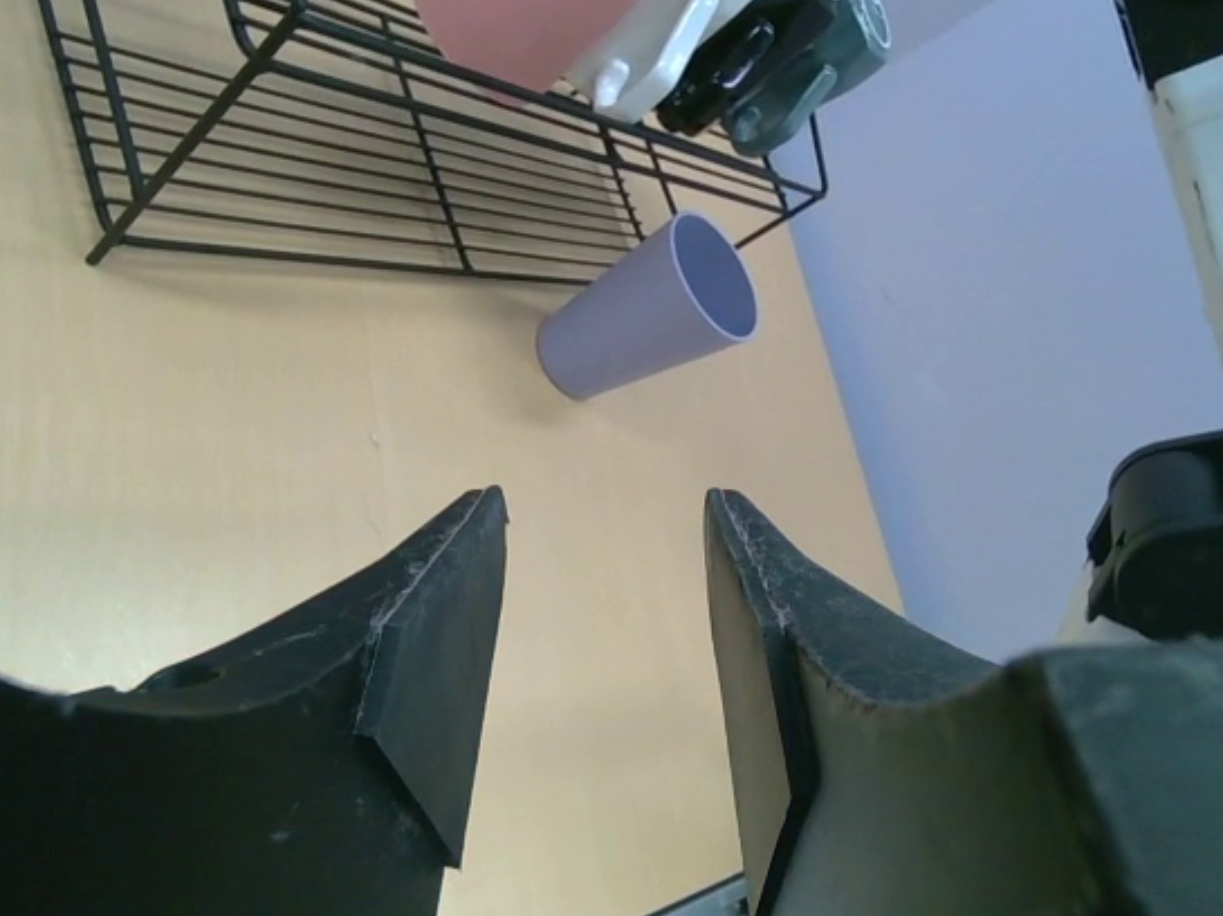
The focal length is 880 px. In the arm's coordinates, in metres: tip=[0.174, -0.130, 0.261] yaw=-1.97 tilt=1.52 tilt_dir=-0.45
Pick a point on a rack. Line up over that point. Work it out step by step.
Rack: at (322, 138)
Where the gripper would land: (56, 755)
Error right in the image ~ 0.019 m
Error up in the image ~ 0.335 m
Image right, in the arm's axes = (cos(yaw), sin(yaw)) = (cos(-1.97), sin(-1.97)) = (-0.389, -0.921)
Image up, in the arm's axes = (-sin(yaw), cos(yaw)) = (0.921, -0.389)
Move = error right * image right + error up * image up = 0.019 * (-0.389, -0.921) + 0.335 * (0.921, -0.389) = (0.301, -0.148) m
Goal = tip + move = (0.174, -0.130) + (0.301, -0.148) = (0.475, -0.278) m
Length of the move = sqrt(0.301**2 + (-0.148)**2) = 0.335 m
Lined up already (within 0.02 m)? 0.335 >= 0.02, so no
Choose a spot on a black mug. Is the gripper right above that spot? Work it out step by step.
Black mug: at (795, 5)
Where the gripper would land: (56, 755)
Error right in the image ~ 0.159 m
Error up in the image ~ 0.377 m
Image right, in the arm's axes = (cos(yaw), sin(yaw)) = (cos(-1.97), sin(-1.97)) = (-0.389, -0.921)
Image up, in the arm's axes = (-sin(yaw), cos(yaw)) = (0.921, -0.389)
Move = error right * image right + error up * image up = 0.159 * (-0.389, -0.921) + 0.377 * (0.921, -0.389) = (0.285, -0.293) m
Goal = tip + move = (0.174, -0.130) + (0.285, -0.293) = (0.459, -0.423) m
Length of the move = sqrt(0.285**2 + (-0.293)**2) = 0.409 m
Lined up (within 0.02 m)? 0.409 >= 0.02, so no
